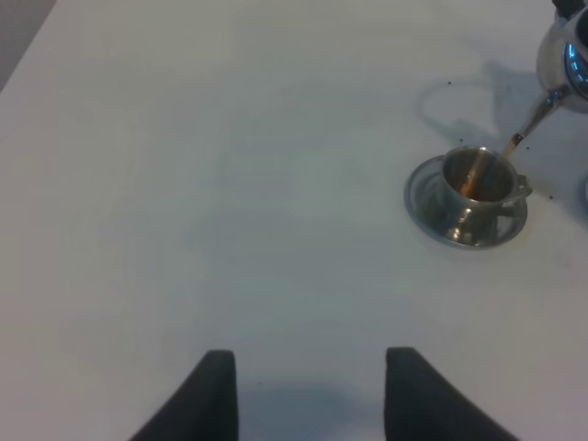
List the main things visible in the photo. metal cup, saucer, pouring pot, white table, gripper fingers
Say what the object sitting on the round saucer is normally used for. drinking hot beverages
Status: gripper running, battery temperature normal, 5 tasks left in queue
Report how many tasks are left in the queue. 5 tasks
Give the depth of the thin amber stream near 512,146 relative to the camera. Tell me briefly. 460 millimetres or so.
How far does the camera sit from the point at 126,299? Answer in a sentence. That's 376 millimetres.
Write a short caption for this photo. Pouring a drink into a metal cup
